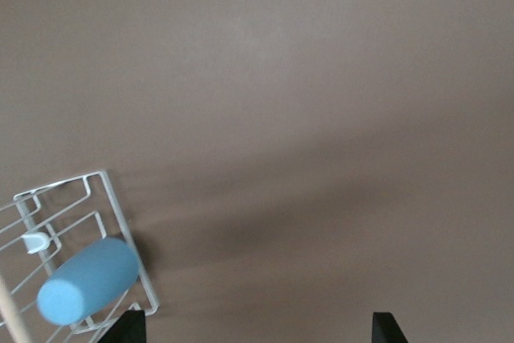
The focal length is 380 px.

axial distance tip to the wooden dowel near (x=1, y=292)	21.6 cm
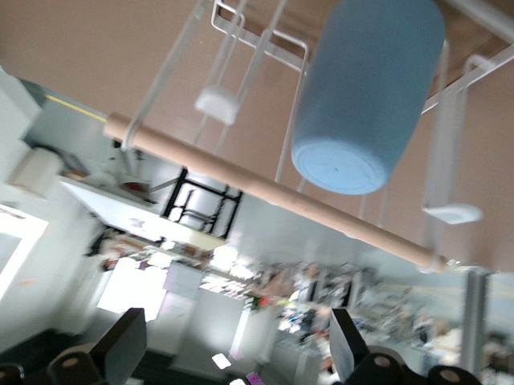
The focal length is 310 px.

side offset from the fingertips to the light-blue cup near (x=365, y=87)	Right: 6.6 cm
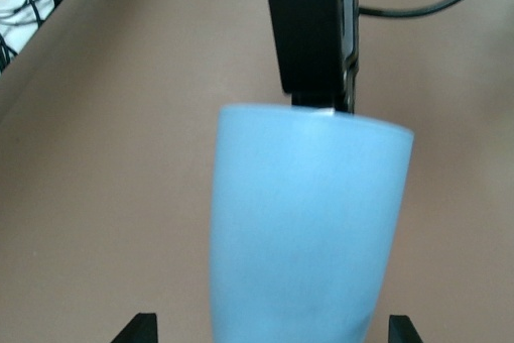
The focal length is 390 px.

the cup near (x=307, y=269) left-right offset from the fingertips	Right: 1.3 cm
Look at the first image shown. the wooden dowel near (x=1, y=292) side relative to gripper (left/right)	Left
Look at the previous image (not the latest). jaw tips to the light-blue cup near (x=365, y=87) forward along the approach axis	1.0 cm
